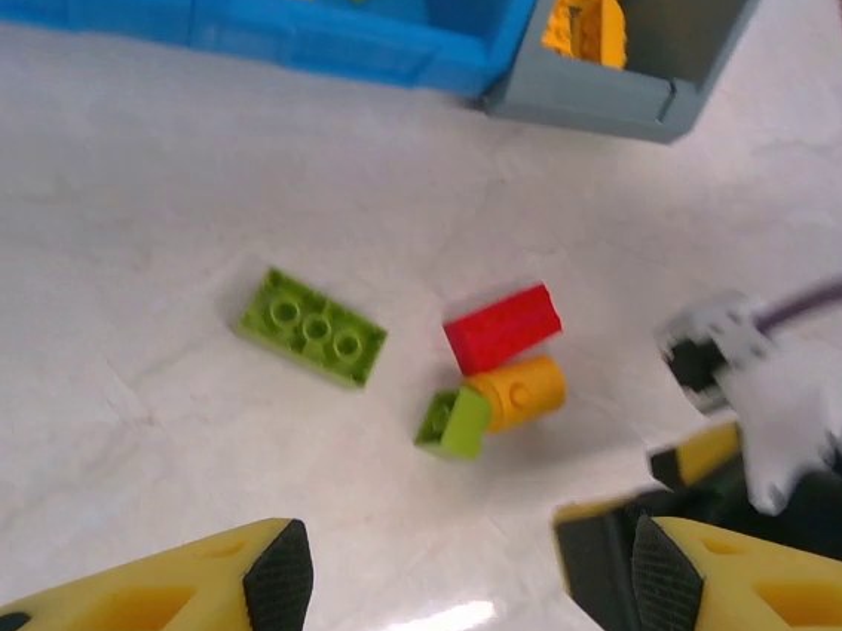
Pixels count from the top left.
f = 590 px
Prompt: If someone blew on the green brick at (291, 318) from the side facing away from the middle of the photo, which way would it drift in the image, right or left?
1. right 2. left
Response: 1. right

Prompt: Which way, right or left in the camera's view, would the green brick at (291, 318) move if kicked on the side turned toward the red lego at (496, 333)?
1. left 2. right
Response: 1. left

